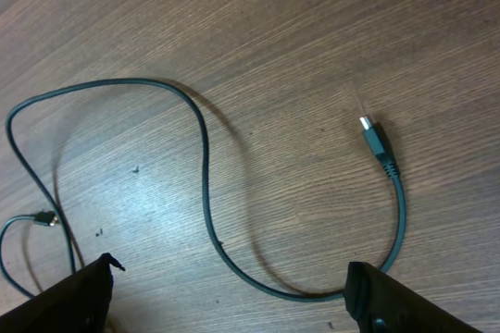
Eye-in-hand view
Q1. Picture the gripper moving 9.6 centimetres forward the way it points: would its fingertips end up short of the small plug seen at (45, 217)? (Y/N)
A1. Y

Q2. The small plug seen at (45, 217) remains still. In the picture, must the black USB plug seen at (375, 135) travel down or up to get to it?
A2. down

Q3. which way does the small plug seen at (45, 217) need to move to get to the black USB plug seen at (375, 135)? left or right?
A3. right

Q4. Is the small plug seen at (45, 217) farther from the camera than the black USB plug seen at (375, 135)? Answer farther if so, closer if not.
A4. farther

